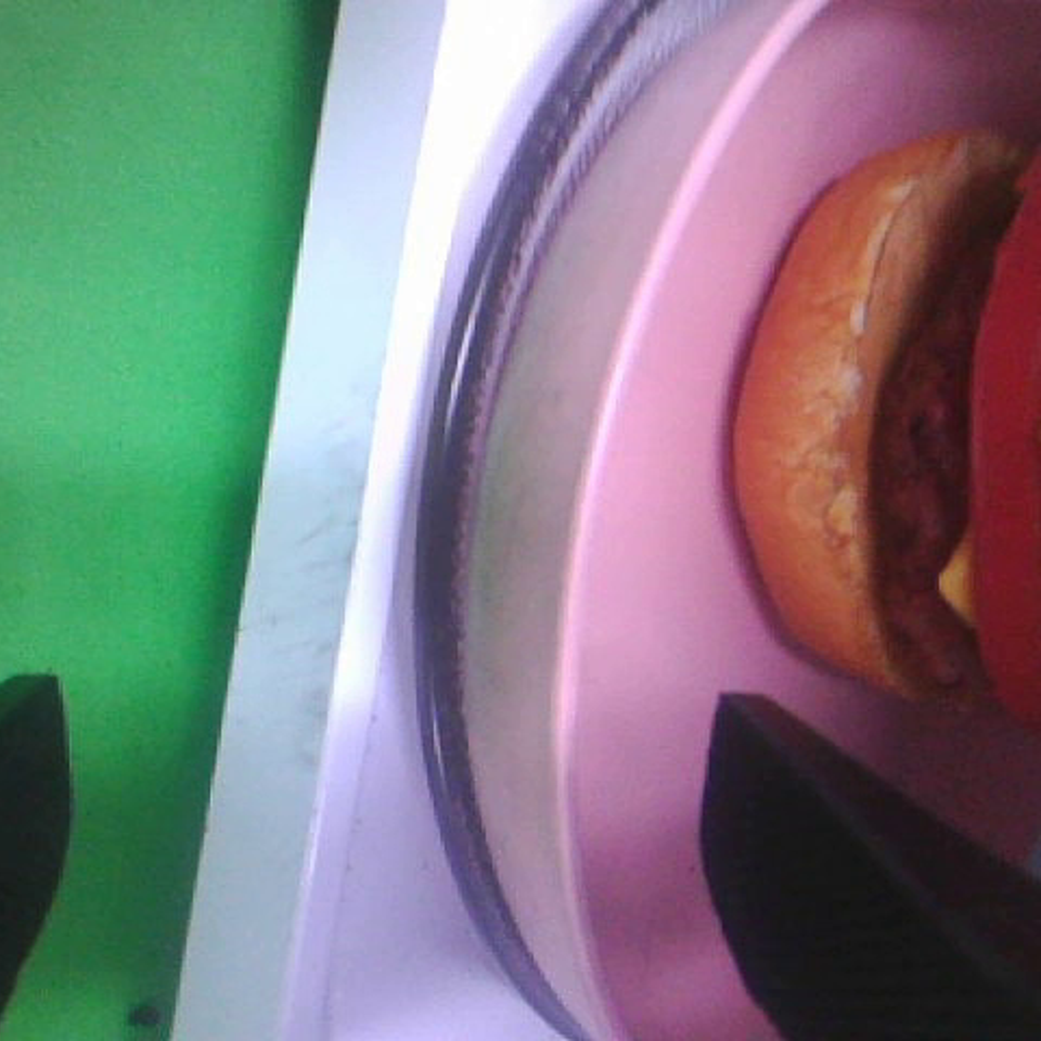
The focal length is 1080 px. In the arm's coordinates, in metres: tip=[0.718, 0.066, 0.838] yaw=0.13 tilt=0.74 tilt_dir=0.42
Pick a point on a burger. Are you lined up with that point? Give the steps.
Burger: pixel (911, 432)
Spot straight below the gripper: (81, 613)
Gap right in the picture: about 0.098 m
Gap up in the picture: about 0.031 m
Picture right, in the arm's axes = (cos(yaw), sin(yaw)) = (cos(0.13), sin(0.13)) = (0.992, 0.130)
Picture up, in the arm's axes = (-sin(yaw), cos(yaw)) = (-0.130, 0.992)
Move = gap right * picture right + gap up * picture up = 0.098 * (0.992, 0.130) + 0.031 * (-0.130, 0.992) = (0.093, 0.043) m
Target = tip + move = (0.718, 0.066) + (0.093, 0.043) = (0.811, 0.109) m
Length of the move = sqrt(0.093^2 + 0.043^2) = 0.102 m
Lined up (within 0.02 m)? 0.102 >= 0.02, so no
